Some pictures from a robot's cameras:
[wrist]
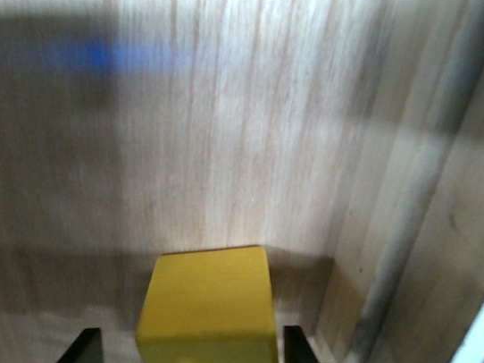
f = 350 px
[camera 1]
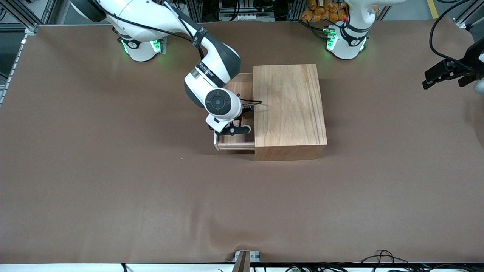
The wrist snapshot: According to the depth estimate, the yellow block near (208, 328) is 12.6 centimeters from the camera.
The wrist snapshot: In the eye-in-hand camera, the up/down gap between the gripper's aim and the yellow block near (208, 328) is 2.1 centimeters up.
